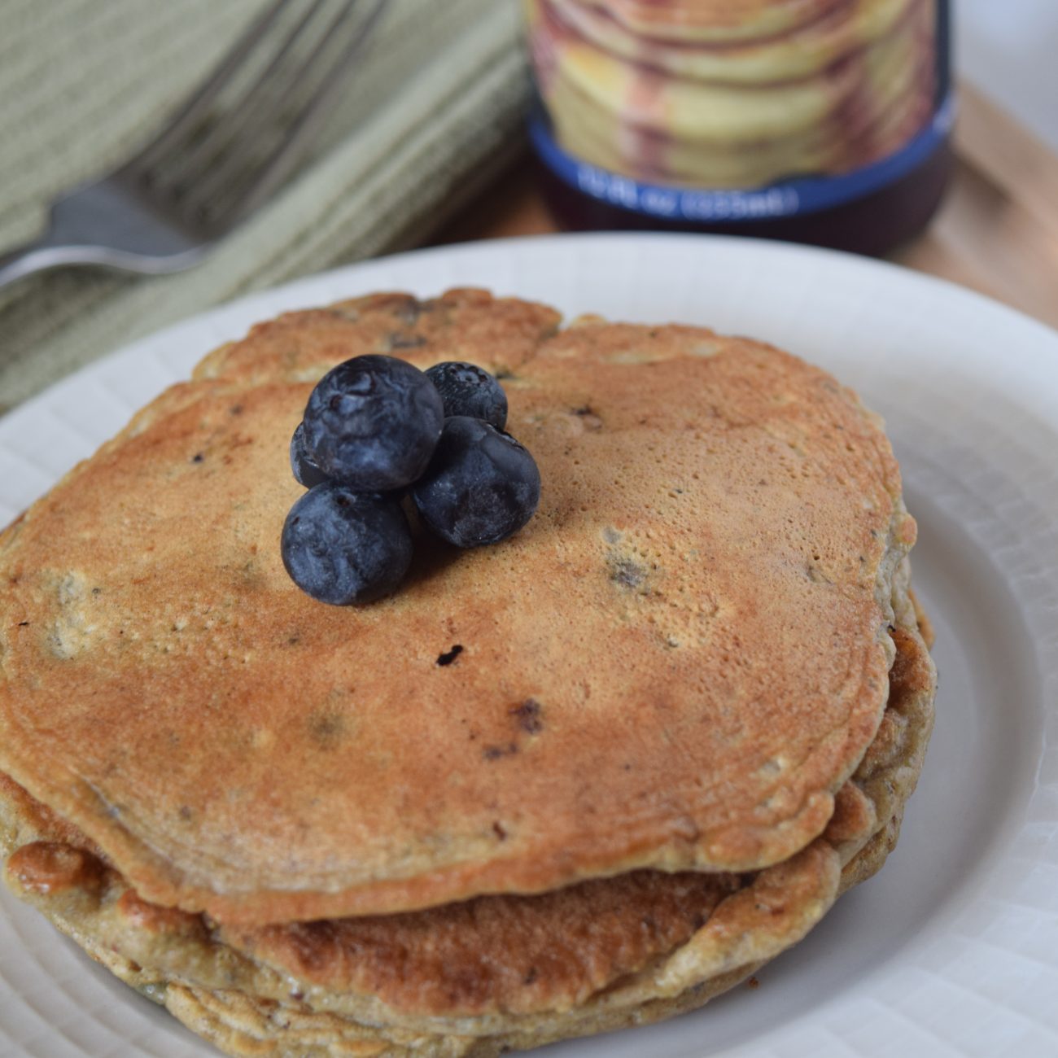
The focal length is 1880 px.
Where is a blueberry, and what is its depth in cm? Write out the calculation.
Pixel: (373, 423)
Edges: (309, 456), (436, 391)
Apparent span = sqrt((436 - 309)^2 + (456 - 391)^2) = 143 px
Real span: about 1.6 cm
Depth = focal length * real span / apparent span = 1880 * 1.6 / 143 = 21.0 cm
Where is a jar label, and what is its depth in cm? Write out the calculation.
Pixel: (739, 200)
Edges: (561, 178), (938, 146)
Apparent span = sqrt((938 - 561)^2 + (178 - 146)^2) = 378 px
Real span: about 6.5 cm
Depth = focal length * real span / apparent span = 1880 * 6.5 / 378 = 32.3 cm
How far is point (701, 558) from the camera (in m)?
0.223
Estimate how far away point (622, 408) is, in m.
0.245
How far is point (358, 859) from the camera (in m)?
0.199
